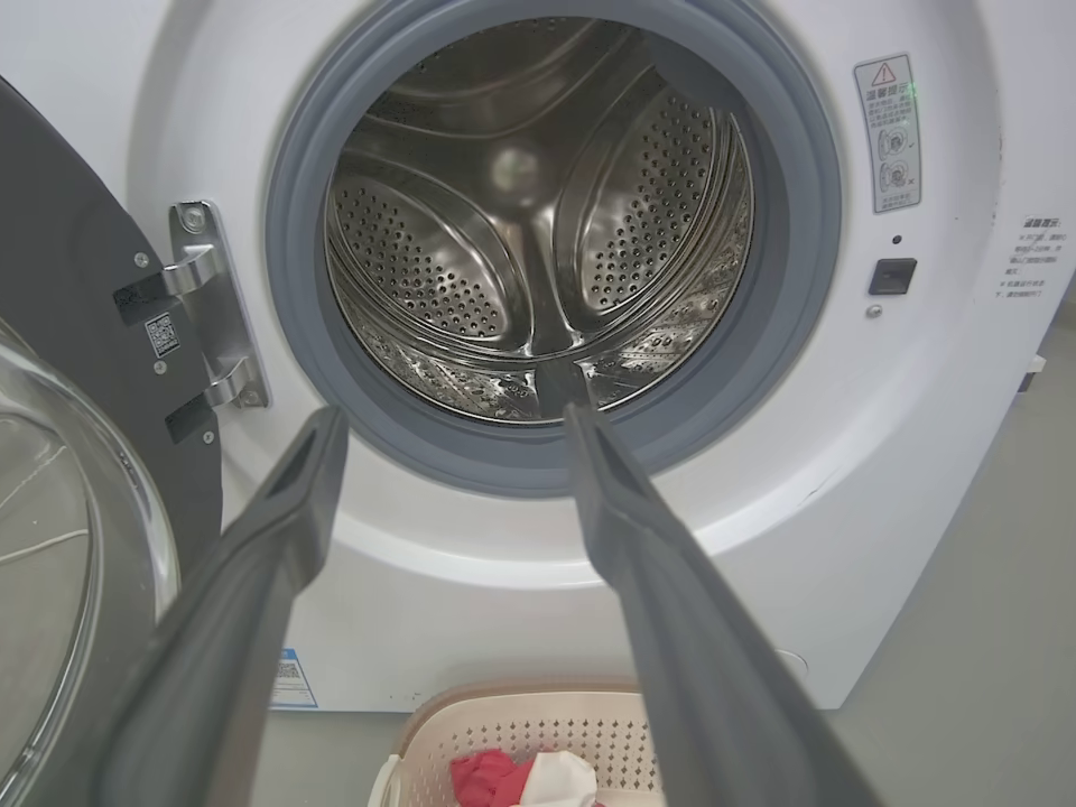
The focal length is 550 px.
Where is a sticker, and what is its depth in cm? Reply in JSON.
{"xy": [886, 74], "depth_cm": 26.9}
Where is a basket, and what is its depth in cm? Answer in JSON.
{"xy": [582, 719], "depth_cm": 47.9}
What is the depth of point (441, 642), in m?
0.500
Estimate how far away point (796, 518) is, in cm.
39.8
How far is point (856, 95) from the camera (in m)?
0.275
